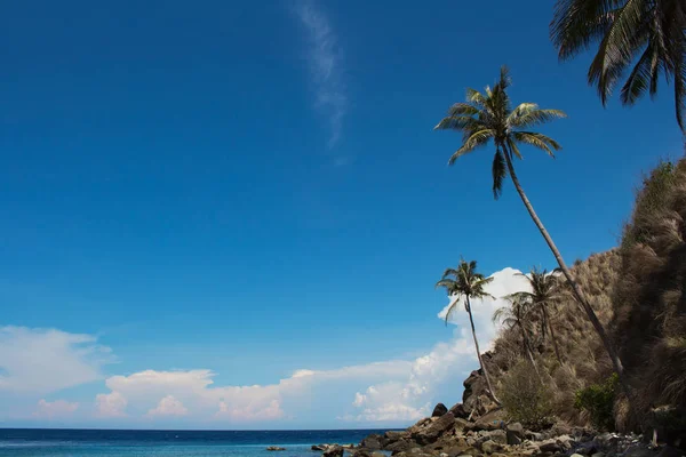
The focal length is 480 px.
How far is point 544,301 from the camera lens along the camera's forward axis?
40812 millimetres

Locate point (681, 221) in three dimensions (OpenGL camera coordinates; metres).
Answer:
(15.55, 0.34, -22.08)

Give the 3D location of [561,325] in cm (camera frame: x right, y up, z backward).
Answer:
(2220, -980, -4881)

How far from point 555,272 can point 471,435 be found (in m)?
16.7

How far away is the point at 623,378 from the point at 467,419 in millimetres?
30312

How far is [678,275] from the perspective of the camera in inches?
784

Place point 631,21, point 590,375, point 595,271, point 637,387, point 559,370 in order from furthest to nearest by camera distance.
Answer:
point 595,271
point 559,370
point 590,375
point 637,387
point 631,21

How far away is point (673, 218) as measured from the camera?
22.3 m

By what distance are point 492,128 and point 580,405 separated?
49.1ft

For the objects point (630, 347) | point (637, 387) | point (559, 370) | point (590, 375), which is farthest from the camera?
point (559, 370)

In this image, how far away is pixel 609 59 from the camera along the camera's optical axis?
15.8 metres

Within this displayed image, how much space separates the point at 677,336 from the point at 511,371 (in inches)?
767

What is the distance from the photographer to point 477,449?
2798 centimetres

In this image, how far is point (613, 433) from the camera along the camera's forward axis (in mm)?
20859

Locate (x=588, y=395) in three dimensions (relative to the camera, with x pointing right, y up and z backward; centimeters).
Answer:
(1207, -824, -2369)

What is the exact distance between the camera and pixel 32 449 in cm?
7344

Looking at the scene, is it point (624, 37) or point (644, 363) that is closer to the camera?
point (624, 37)

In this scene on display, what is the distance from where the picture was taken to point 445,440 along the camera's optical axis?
34219 mm

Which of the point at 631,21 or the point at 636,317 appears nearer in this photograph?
the point at 631,21

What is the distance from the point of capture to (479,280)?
46250 mm

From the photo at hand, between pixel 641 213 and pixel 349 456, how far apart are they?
32.5 m

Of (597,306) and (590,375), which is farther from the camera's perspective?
(597,306)

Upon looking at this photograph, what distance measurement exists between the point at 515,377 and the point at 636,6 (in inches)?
963
